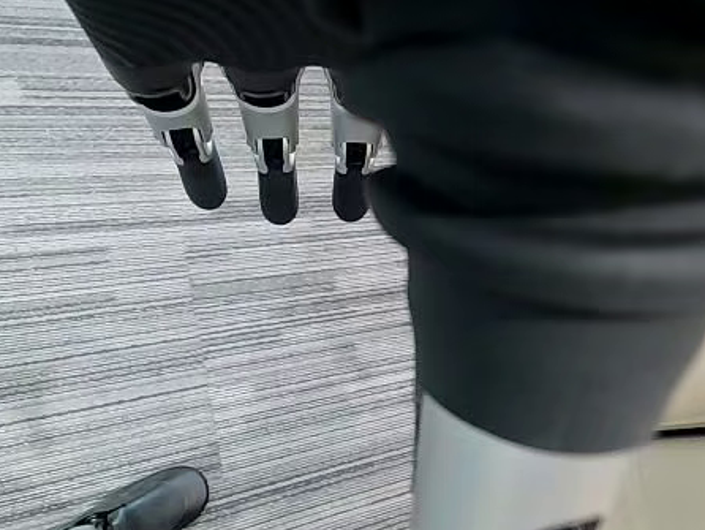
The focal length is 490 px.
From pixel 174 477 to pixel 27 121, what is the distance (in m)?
0.47

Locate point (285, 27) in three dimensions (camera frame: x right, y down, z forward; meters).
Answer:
(-0.010, -0.035, 0.078)

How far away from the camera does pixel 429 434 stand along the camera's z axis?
0.07 m

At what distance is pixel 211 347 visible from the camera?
584mm

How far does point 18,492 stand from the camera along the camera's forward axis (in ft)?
1.52

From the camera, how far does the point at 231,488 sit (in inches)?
21.07

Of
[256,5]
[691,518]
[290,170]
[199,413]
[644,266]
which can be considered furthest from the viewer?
[199,413]

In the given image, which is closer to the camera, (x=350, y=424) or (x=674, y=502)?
(x=674, y=502)

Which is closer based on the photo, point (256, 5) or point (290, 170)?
point (256, 5)

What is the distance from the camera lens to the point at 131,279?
58.0 centimetres

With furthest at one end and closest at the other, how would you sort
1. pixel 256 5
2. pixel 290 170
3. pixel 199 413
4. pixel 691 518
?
pixel 199 413 → pixel 691 518 → pixel 290 170 → pixel 256 5

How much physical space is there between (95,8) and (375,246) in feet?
2.15

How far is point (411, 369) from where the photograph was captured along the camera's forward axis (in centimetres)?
67.8

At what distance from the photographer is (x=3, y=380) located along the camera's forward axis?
495 mm

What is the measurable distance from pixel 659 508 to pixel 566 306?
53.6 cm

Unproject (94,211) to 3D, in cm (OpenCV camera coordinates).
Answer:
(-31.6, -6.6, 59.3)

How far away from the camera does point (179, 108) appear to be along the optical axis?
140 mm

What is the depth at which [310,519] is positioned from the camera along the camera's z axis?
1.822ft

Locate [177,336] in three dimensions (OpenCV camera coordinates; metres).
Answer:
(-0.210, 0.085, 0.575)

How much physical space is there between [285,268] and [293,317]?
0.225 feet

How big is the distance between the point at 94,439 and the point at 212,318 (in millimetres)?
190

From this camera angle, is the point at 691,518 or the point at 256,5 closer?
the point at 256,5

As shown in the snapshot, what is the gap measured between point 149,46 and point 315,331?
22.47 inches
